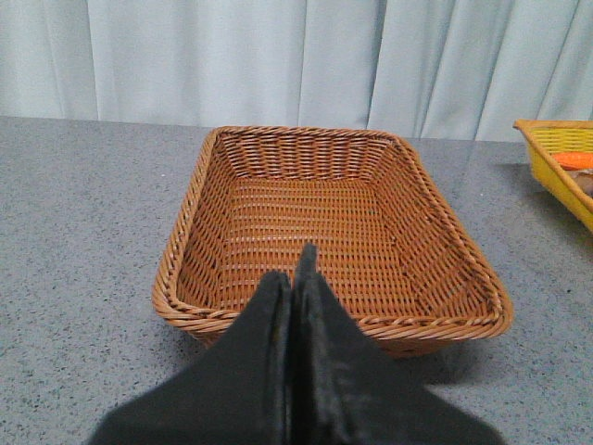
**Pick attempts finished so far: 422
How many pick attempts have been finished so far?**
422 pick attempts

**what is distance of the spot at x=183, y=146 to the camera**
About 26.2 inches.

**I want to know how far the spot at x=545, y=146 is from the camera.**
About 24.4 inches.

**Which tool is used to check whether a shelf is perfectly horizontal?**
A spirit level

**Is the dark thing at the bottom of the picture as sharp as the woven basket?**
No, the dark thing looks blurry while the basket is fairly clear.

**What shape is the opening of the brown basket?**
Rectangular with rounded corners

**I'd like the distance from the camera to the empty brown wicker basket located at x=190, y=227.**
About 14.5 inches.

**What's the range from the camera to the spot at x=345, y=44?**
About 26.7 inches.

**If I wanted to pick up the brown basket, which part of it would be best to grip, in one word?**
Rim

